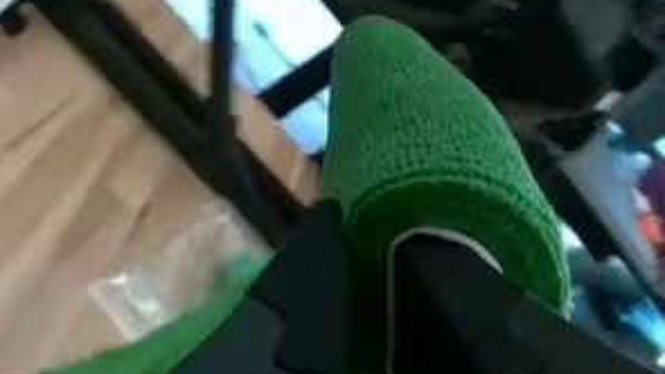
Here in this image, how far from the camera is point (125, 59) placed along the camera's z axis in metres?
0.639

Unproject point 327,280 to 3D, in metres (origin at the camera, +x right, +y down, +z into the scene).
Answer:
(-0.001, 0.010, 0.080)

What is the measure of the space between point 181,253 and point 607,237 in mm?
679

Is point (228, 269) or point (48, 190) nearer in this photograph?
point (48, 190)

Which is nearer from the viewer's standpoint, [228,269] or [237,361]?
[237,361]

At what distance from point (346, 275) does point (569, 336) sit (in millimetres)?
25

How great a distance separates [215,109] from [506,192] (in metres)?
0.559

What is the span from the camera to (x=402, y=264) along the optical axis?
0.087m

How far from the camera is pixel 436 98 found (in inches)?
4.88

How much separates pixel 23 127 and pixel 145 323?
169 millimetres

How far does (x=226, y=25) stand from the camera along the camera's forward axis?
595 mm

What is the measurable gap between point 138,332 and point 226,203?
0.181 meters

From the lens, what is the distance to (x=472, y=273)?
0.273 ft

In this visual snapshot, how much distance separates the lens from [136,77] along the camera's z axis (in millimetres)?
641

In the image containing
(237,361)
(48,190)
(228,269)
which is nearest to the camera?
(237,361)

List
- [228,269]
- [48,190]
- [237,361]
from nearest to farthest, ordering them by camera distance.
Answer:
[237,361] < [48,190] < [228,269]

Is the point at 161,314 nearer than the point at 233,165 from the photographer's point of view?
Yes

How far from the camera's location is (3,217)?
0.476 meters

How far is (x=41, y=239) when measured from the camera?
1.623ft

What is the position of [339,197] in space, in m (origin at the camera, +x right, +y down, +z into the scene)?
(0.001, 0.001, 0.108)

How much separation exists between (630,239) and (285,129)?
0.545 metres

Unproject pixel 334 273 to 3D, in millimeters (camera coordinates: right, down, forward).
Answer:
(0, 9, 83)

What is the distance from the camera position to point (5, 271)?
46.1 centimetres
